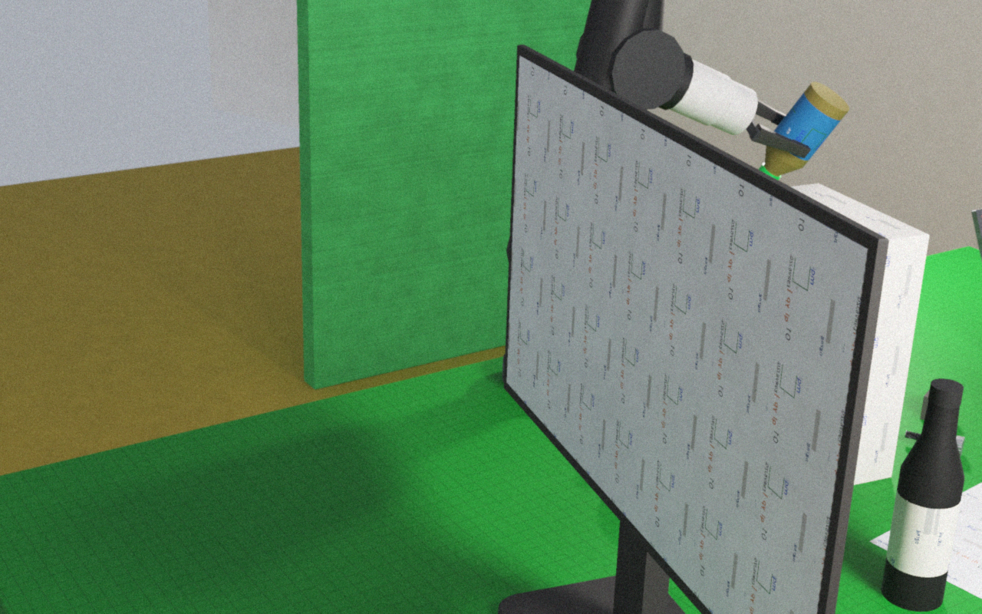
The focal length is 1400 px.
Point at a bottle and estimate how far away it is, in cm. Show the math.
Position in the image: (805, 127)
Opposite edges: (783, 120), (818, 148)
Size in pixels = sqrt((818 - 783)^2 + (148 - 120)^2) = 45 px
True size ≈ 5.8 cm
Depth = focal length * true size / size in pixels = 1400 * 5.8 / 45 = 180.4 cm
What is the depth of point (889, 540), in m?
1.385
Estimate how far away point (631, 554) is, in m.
1.259
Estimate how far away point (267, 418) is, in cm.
172.0
